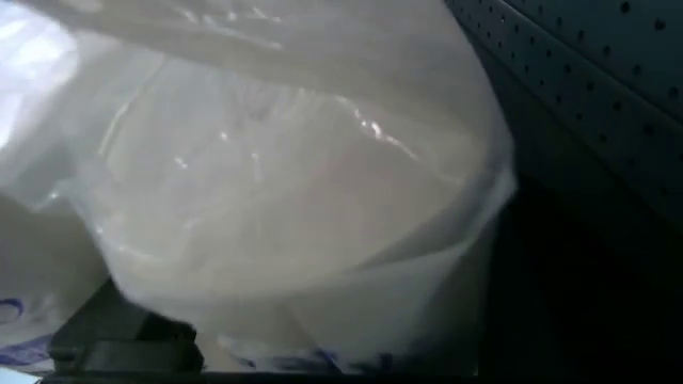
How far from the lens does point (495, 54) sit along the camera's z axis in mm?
283
